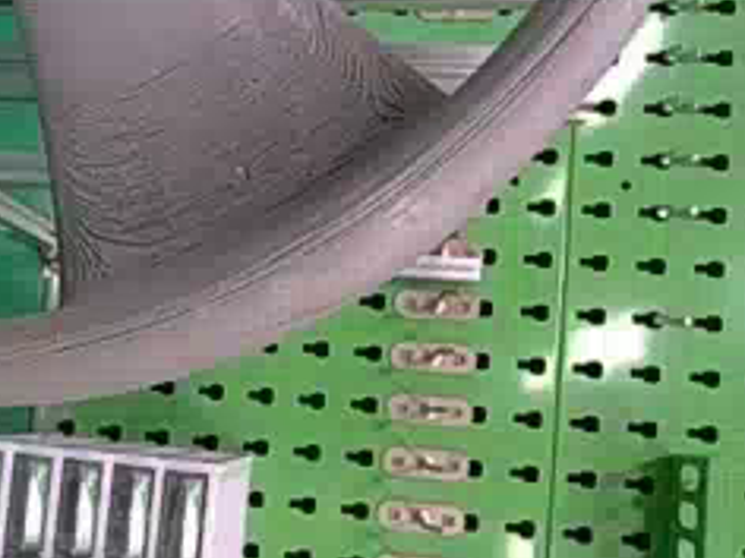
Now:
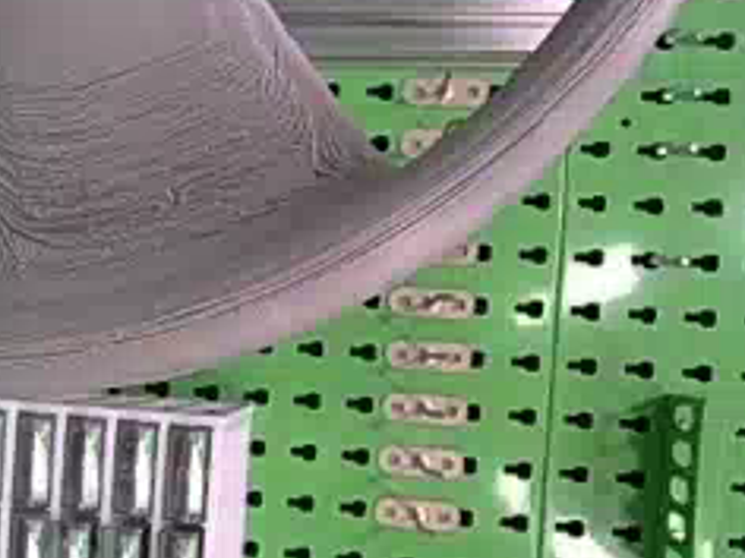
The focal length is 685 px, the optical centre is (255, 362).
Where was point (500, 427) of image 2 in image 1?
[501, 484]
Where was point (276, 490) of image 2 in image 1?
[273, 543]
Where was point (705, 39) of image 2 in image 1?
[702, 108]
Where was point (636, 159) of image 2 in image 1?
[637, 220]
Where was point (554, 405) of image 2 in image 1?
[556, 463]
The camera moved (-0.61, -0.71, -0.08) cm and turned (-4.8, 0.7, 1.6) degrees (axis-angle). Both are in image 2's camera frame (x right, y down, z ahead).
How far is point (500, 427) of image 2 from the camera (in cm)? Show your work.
Same point in image 1: (501, 484)
Lens distortion: small
Corrected for the turn = (501, 484) rotated by (4.8, -0.7, -1.6) degrees = (491, 418)
Parallax in x = 491 - 500 = -9 px, too small to triangulate
Depth ≈ 62.6 cm
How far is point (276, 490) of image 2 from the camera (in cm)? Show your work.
Same point in image 1: (273, 543)
Lens distortion: small
Corrected for the turn = (273, 543) rotated by (4.8, -0.7, -1.6) degrees = (269, 482)
Parallax in y = 482 - 490 = -8 px, too small to triangulate
Depth ≈ 65.5 cm
